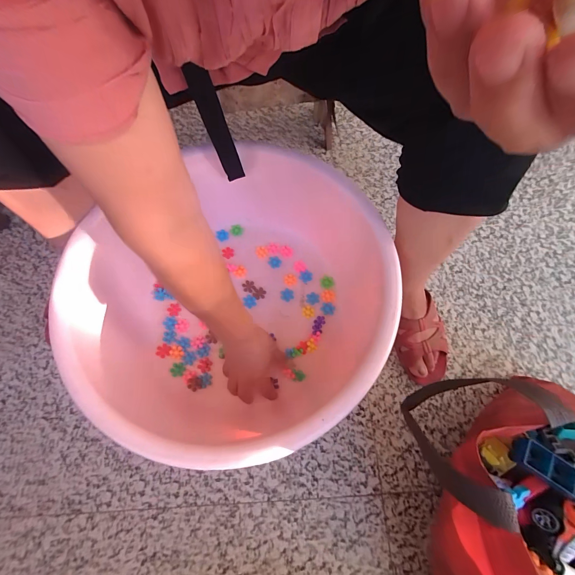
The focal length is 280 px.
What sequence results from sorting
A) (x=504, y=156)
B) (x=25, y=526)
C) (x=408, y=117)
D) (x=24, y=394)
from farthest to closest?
(x=24, y=394)
(x=25, y=526)
(x=408, y=117)
(x=504, y=156)

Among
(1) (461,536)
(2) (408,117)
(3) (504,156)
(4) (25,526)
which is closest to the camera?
(1) (461,536)

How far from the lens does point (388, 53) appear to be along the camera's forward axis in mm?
339

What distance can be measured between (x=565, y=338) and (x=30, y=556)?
0.977 metres

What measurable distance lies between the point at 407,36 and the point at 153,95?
292mm

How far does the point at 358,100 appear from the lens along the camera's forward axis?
0.386m

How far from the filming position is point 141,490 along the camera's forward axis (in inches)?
18.00

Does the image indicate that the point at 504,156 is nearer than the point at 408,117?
Yes

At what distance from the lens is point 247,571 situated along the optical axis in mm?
422

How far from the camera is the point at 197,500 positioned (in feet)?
1.483

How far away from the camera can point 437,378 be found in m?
0.502

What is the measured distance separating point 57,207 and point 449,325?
0.679 m

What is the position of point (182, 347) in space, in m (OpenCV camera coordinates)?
(-0.193, 0.109, 0.521)

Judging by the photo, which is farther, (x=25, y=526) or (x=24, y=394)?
(x=24, y=394)

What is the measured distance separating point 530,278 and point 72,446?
92.3 centimetres

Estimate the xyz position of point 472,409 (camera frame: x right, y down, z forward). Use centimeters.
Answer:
(32.4, 21.4, 49.9)

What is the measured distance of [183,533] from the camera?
1.435 feet

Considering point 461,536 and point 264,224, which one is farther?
point 264,224

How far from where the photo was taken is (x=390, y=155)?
710 mm

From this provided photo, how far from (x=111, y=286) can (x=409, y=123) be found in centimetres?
50.5

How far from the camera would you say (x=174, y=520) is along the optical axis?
443 mm

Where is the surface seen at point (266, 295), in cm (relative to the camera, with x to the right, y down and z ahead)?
(-4.1, 1.5, 56.6)

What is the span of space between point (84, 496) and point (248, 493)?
26.5cm
